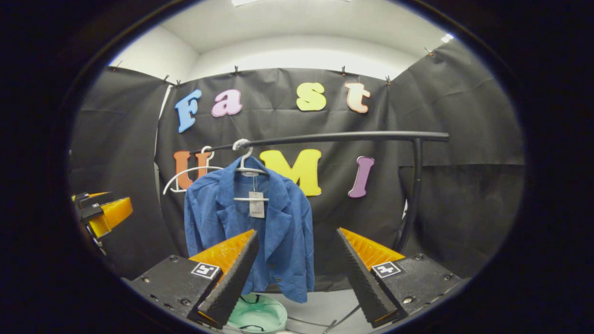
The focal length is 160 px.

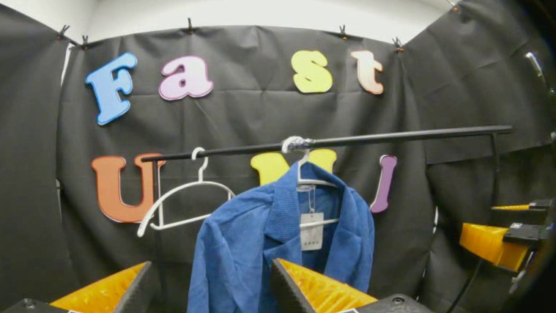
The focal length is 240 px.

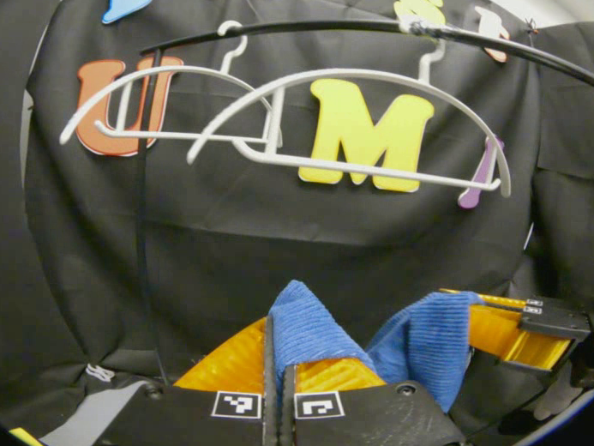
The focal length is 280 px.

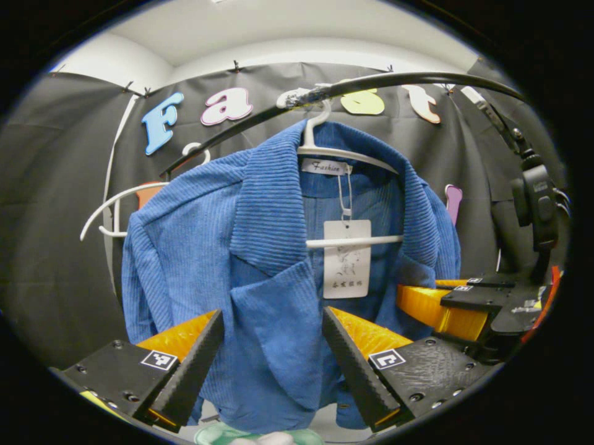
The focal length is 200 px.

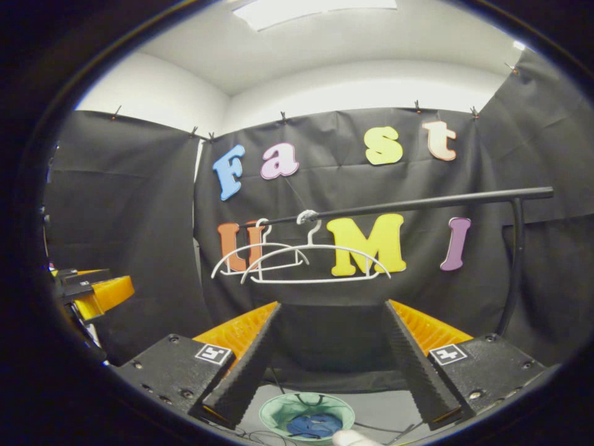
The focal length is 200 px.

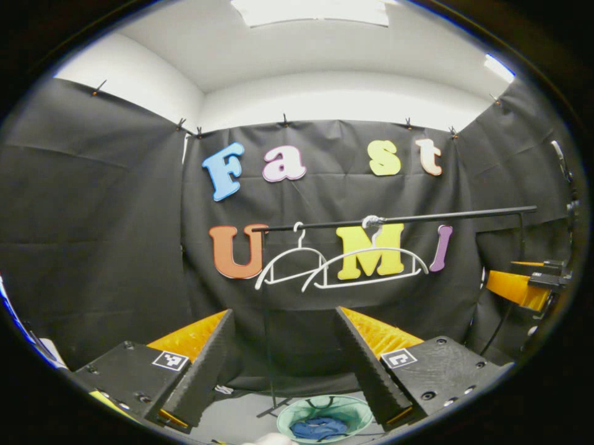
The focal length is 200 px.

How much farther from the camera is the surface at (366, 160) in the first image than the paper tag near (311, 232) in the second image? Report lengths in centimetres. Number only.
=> 42
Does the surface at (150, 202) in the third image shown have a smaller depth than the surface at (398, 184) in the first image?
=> yes
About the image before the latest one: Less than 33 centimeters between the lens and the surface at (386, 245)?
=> no
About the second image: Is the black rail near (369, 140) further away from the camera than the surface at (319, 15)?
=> no
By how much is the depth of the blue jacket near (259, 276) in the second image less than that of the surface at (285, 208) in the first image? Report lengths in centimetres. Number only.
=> 8
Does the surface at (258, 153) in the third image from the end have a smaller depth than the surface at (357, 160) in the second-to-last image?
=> yes
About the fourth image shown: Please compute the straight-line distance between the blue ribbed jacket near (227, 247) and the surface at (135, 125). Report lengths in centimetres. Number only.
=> 97
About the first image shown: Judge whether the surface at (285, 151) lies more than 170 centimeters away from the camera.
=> no
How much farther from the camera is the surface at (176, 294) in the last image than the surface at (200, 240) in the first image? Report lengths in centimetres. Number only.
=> 37
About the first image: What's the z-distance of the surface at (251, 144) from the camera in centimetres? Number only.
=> 40
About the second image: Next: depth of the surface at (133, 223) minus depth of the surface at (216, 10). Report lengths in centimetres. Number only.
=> -59
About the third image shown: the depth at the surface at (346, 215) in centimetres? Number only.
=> 66
